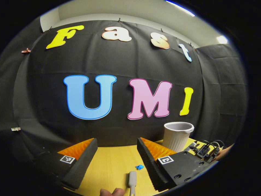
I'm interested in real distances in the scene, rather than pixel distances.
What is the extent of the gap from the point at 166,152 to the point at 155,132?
0.62 m

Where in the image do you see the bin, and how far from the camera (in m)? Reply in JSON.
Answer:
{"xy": [177, 135], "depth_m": 0.448}

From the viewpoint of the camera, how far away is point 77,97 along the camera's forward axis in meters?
0.44

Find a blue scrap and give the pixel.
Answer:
(139,167)

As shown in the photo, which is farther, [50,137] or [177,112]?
[177,112]

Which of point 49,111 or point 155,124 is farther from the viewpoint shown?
point 155,124

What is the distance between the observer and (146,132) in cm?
61.6

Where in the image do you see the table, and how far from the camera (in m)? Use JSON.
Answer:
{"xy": [107, 163], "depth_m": 0.381}

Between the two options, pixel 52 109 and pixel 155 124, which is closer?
pixel 52 109

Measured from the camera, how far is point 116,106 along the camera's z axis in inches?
20.70

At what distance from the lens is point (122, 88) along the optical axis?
52.4cm

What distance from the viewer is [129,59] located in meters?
0.51

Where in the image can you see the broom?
[132,179]

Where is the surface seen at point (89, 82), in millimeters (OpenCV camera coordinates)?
(-235, -106, 460)

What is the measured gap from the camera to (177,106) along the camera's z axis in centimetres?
66.9

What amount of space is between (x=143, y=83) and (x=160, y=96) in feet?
0.55

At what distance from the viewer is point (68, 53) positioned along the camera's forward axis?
39.2 cm

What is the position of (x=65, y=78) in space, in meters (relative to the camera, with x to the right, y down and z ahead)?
(-0.384, -0.139, 0.407)

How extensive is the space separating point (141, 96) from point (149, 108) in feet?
0.38

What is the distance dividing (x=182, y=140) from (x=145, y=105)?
0.38 metres

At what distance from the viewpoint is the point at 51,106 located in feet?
1.30
